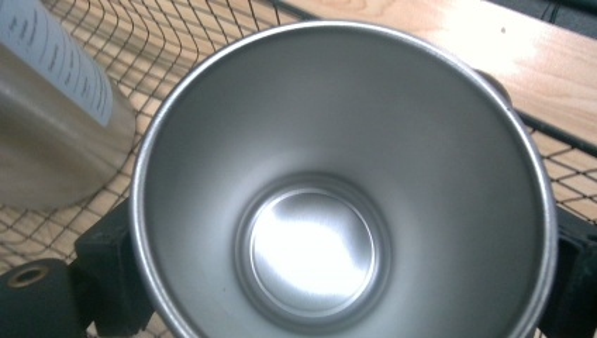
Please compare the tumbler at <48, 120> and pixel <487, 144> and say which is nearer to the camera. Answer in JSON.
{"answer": "pixel <487, 144>"}
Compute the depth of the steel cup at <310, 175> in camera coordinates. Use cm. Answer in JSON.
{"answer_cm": 11.7}
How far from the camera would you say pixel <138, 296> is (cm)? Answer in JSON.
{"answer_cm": 6.8}
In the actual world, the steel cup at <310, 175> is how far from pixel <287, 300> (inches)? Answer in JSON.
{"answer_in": 1.8}
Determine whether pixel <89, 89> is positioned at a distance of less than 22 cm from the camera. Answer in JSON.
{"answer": true}
